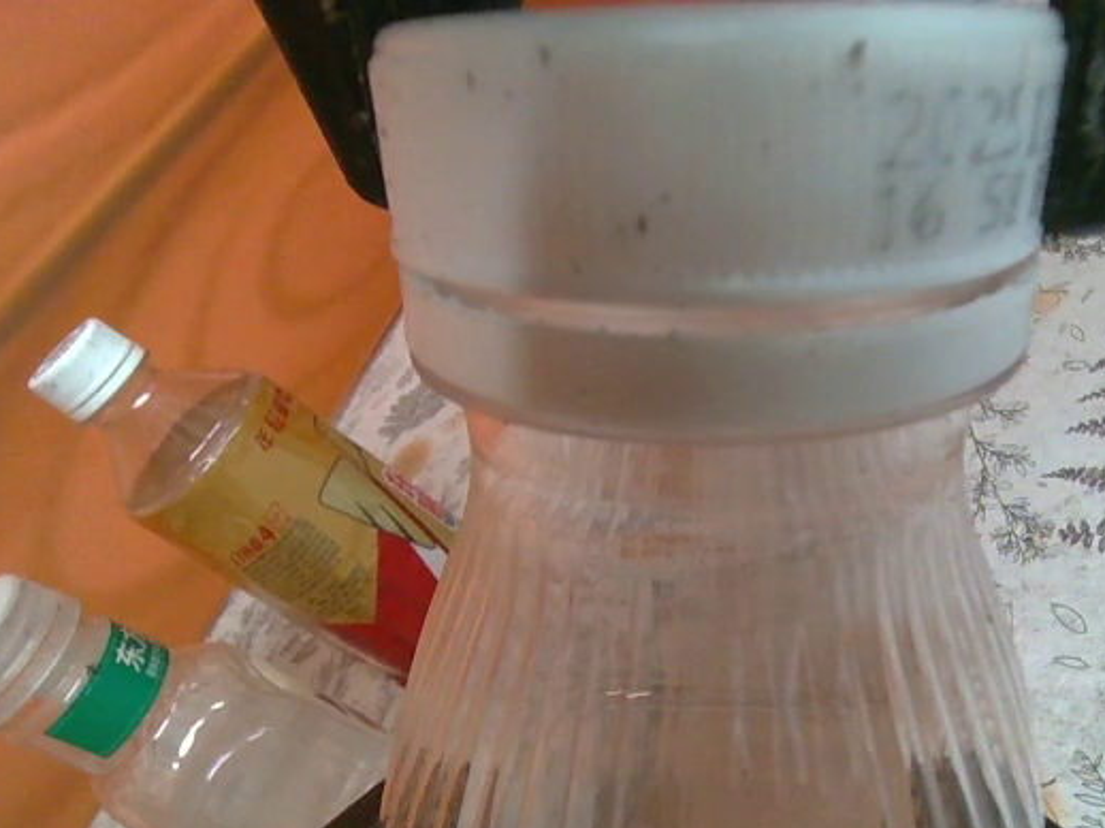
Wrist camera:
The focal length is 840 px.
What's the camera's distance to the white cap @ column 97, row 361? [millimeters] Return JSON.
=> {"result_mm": 253}
